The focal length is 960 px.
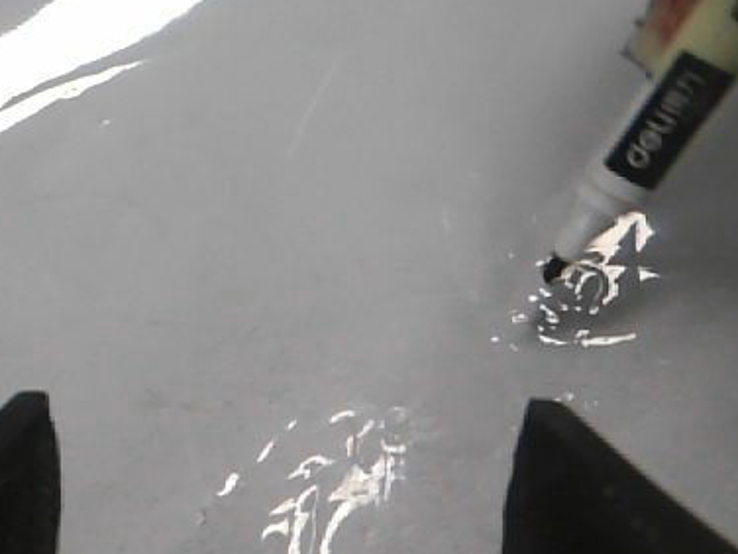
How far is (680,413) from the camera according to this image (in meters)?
0.24

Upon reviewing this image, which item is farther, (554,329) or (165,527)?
(554,329)

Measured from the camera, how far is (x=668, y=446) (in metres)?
0.24

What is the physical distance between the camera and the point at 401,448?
0.22m

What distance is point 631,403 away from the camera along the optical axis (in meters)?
0.24

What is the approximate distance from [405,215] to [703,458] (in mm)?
90

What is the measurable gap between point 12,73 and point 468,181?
112mm

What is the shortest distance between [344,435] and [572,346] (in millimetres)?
61

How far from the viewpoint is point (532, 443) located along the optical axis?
109 mm

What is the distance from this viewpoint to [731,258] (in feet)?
0.85

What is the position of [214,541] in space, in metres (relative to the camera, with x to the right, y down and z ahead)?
(-0.032, 0.053, 0.201)

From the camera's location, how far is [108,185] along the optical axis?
0.21m

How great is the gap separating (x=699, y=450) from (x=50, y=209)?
16.1 cm

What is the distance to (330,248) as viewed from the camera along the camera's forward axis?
226 millimetres

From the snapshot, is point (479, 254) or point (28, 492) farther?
point (479, 254)

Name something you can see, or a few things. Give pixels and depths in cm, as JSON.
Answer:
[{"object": "pen", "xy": [668, 118], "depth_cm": 19.9}]

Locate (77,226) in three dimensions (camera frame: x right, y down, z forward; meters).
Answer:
(-0.064, -0.011, 0.209)
